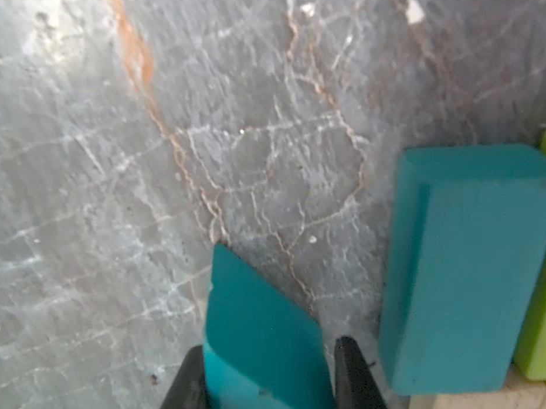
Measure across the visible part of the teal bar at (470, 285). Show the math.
Real size ≈ 6.1 cm
Endpoints: (457, 393), (488, 145)
Size in the image = √((488 − 457)² + (393 − 145)²) = 250 px
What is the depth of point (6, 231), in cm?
9.7
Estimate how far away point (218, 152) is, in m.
0.089
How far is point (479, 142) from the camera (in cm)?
9.0
